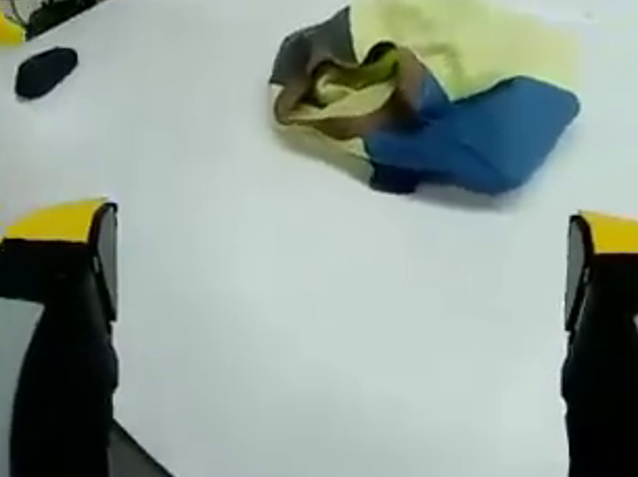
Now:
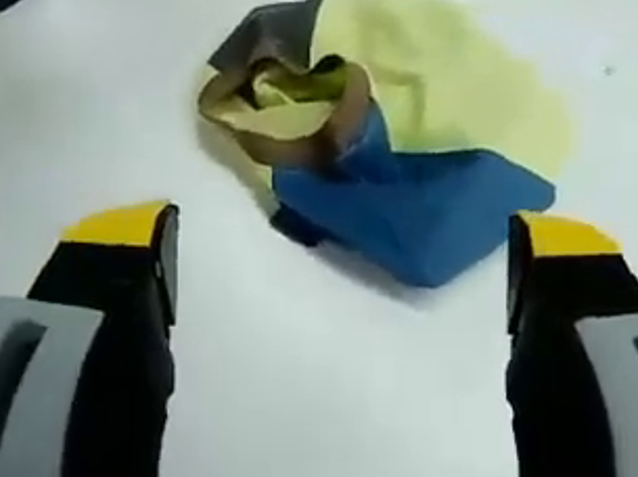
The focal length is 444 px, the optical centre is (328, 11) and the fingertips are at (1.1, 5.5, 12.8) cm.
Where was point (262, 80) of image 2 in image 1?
[324, 82]
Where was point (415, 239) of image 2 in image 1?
[494, 153]
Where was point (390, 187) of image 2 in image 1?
[461, 118]
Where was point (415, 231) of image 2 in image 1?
[492, 147]
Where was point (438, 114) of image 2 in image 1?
[474, 65]
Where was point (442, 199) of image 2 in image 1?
[502, 118]
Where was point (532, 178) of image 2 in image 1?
[559, 91]
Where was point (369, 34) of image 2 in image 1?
[397, 26]
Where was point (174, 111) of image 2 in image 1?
[253, 128]
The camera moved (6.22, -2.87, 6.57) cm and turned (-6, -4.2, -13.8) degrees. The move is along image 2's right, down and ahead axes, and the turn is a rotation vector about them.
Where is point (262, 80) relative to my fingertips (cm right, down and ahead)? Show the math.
Same point in image 1: (324, 82)
Lens distortion: small
Without the rotation = (324, 82) rotated by (6, 4.2, 13.8) degrees = (345, 36)
Parallax in x = 345 - 262 = 83 px
Pixels from centre = 345 - 328 = 17 px
Depth = (focal length * move right - pixels from centre * move ahead) / parallax = (444 * 6.22 - 17 * 6.57) / 83 = (2761.68 - 111.69) / 83 = 2649.99 / 83 = 31.9 cm
Right of the camera = (x - centre x) * depth / focal length = (262 - 328) * 31.9 / 444 = -4.7 cm
Down from the camera = (y - centre y) * depth / focal length = (80 - 11) * 31.9 / 444 = 5.0 cm
Offset = (right, down, depth) - fingertips = (-4.7, 5.0, 31.9) - (1.1, 5.5, 12.8) = (-5.8, -0.5, 19.1) cm
Is that point where the fingertips would close? no
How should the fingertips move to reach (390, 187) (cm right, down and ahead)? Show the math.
Same point in image 1: (461, 118)
Lens distortion: small
Without the rotation = (461, 118) rotated by (6, 4.2, 13.8) degrees = (469, 104)
Parallax in y = 104 - 187 = -83 px
Pixels from centre = 104 - 11 = 93 px
Depth = (focal length * move down - pixels from centre * move ahead) / parallax = (444 * (-2.87) - 93 * 6.57) / (-83) = (-1274.28 - 611.01) / (-83) = -1885.29 / (-83) = 22.7 cm
Right of the camera ~ 3.4 cm
Down from the camera ~ 9.6 cm
Offset = (right, down, depth) - fingertips = (3.4, 9.6, 22.7) - (1.1, 5.5, 12.8) = (2.3, 4.1, 9.9) cm
Is that point where the fingertips would close? no
